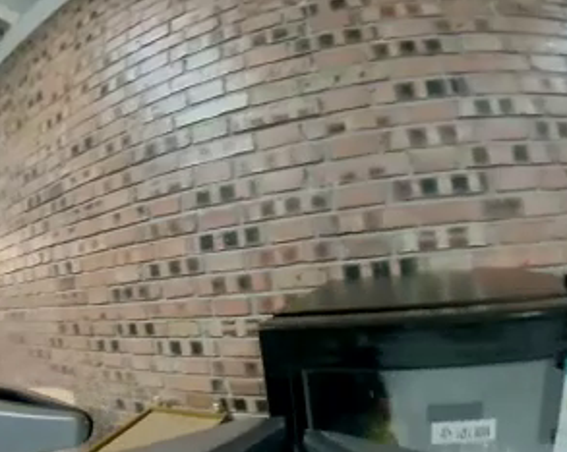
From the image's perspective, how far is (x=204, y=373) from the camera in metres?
0.784

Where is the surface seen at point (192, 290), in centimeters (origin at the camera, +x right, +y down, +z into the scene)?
(-26.2, 18.0, 80.4)

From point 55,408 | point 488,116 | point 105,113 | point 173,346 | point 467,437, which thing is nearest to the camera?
point 55,408

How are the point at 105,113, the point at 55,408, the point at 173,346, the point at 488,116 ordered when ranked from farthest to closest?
the point at 105,113 → the point at 173,346 → the point at 488,116 → the point at 55,408

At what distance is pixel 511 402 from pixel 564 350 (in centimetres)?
6.3

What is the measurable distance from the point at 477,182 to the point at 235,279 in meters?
0.648

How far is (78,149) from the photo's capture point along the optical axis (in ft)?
3.215

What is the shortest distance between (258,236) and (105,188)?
0.585 m

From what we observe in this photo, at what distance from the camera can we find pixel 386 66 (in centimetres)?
68.1

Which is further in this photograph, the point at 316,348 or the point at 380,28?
the point at 380,28

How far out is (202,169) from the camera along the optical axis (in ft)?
2.657

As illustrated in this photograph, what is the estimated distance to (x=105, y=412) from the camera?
92.1cm

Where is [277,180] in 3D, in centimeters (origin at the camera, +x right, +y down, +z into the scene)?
(-1.5, -11.5, 74.3)

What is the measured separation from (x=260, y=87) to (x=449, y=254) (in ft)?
2.097

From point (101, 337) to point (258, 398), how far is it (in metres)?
0.630

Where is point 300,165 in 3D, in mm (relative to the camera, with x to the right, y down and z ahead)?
(42, -152, 728)

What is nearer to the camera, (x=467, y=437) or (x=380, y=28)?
(x=467, y=437)

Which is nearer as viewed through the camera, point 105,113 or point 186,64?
point 186,64

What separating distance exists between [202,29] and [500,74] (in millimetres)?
845

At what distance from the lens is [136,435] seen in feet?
2.092

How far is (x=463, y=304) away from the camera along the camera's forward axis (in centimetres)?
22.1

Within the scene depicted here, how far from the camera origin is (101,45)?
3.224 feet

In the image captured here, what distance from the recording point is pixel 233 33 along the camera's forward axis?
810 millimetres
